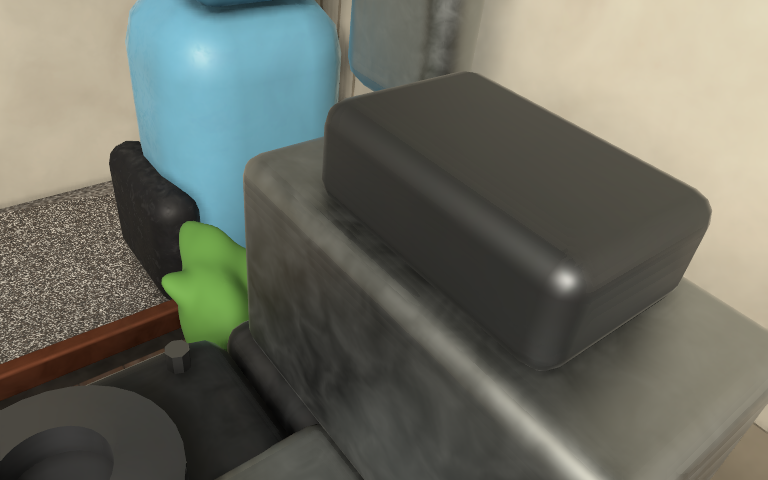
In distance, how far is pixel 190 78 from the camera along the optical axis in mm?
1915

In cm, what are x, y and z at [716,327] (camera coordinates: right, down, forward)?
(33.2, 8.7, 62.5)

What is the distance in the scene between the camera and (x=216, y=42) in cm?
189.8

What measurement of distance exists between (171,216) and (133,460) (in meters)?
1.497

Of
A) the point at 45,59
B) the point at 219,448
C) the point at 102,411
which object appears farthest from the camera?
the point at 45,59

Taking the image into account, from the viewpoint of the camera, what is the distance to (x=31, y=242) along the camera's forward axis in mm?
2605

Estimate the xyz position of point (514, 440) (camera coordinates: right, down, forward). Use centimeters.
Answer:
(11.0, 16.8, 52.6)

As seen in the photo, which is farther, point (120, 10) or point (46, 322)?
point (120, 10)

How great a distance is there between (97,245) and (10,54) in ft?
2.675

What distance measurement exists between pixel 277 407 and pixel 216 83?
50.70 inches

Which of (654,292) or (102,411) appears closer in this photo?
(654,292)

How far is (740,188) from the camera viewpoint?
1.381m

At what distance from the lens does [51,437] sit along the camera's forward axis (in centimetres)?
74.8

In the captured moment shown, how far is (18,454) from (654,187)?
755 millimetres

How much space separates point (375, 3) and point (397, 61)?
0.152 meters

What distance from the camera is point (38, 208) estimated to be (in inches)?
109.79

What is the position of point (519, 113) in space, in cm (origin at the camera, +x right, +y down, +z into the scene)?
(15.0, -14.0, 69.2)

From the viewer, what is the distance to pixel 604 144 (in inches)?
25.73

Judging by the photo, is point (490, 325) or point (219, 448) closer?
point (490, 325)

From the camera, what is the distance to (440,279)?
1.976 feet

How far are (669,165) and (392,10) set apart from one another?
2.492 feet

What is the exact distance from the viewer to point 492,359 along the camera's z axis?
560 mm

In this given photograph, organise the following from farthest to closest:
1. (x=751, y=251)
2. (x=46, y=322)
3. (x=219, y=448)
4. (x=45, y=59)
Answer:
(x=45, y=59) > (x=46, y=322) > (x=751, y=251) > (x=219, y=448)
